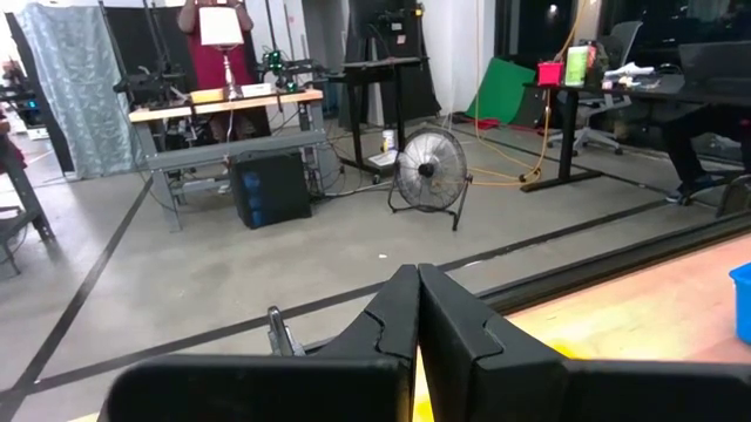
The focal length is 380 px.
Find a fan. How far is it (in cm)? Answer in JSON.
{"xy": [431, 176], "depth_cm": 232.2}
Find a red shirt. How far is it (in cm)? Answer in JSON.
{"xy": [207, 56], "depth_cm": 259.1}
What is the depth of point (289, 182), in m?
2.523
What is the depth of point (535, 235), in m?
2.150
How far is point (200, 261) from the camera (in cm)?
220.1
